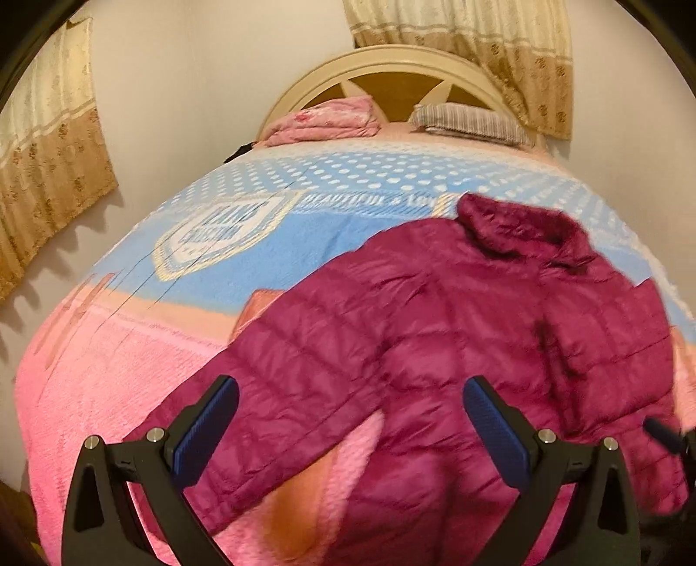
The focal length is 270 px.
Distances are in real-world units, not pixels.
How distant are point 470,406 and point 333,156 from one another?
0.875m

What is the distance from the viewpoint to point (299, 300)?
0.278 metres

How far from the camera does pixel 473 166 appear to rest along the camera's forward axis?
66.9 centimetres

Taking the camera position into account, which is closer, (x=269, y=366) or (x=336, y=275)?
(x=269, y=366)

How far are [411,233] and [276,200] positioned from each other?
0.330m

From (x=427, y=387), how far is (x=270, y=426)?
0.426ft

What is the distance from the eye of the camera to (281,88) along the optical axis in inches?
52.04

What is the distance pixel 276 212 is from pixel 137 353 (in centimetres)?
35.8

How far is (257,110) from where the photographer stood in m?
1.449

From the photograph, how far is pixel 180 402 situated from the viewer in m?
0.205

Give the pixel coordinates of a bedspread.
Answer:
(108, 361)

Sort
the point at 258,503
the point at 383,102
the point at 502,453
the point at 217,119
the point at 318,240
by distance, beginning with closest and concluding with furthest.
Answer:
the point at 502,453
the point at 258,503
the point at 318,240
the point at 383,102
the point at 217,119

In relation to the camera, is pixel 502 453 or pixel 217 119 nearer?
pixel 502 453

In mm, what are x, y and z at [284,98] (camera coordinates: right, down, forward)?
(-427, -1306, 1352)

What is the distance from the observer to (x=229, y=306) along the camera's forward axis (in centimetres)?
30.9

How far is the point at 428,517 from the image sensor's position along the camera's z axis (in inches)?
4.88

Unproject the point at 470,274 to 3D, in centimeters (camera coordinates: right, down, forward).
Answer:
(13.5, -2.7, 27.7)

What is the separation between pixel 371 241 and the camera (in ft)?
1.112
